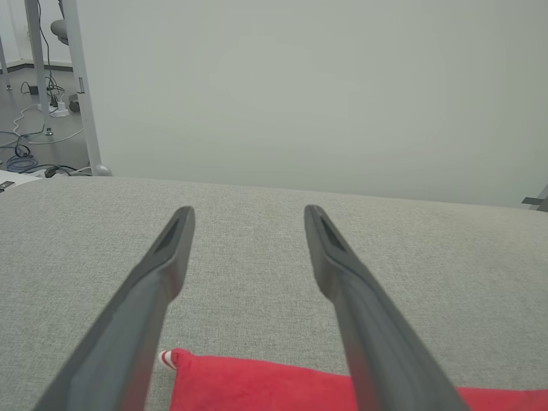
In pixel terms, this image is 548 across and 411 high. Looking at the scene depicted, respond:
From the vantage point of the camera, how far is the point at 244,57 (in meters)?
0.542

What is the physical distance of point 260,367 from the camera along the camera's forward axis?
207 mm

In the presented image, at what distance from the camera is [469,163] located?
2.408ft

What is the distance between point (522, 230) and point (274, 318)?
468 mm

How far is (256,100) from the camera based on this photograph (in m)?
0.595

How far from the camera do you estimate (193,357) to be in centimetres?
20.0

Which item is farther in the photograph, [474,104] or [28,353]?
[474,104]

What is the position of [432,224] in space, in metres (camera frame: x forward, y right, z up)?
(0.449, 0.237, -0.028)

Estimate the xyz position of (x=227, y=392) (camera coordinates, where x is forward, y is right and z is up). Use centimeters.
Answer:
(19.0, -3.2, -12.9)

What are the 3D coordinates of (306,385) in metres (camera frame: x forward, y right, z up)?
(0.208, 0.023, -0.131)

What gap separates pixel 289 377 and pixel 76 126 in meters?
1.754

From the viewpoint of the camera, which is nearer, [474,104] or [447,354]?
[447,354]

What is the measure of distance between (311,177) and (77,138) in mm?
1269

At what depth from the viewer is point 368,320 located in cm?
6.9

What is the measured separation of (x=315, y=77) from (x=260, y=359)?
53.6cm

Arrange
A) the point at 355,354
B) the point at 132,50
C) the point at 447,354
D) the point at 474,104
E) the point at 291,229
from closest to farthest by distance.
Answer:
the point at 355,354
the point at 447,354
the point at 291,229
the point at 132,50
the point at 474,104

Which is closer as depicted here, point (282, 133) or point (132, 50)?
point (132, 50)

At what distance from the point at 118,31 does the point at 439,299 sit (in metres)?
0.672

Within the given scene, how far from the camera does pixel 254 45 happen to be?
53.2 centimetres

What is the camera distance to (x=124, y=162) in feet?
2.152

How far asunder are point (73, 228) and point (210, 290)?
0.189 metres

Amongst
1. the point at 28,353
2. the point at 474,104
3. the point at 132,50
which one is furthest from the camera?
the point at 474,104

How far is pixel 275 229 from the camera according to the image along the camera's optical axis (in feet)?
1.182
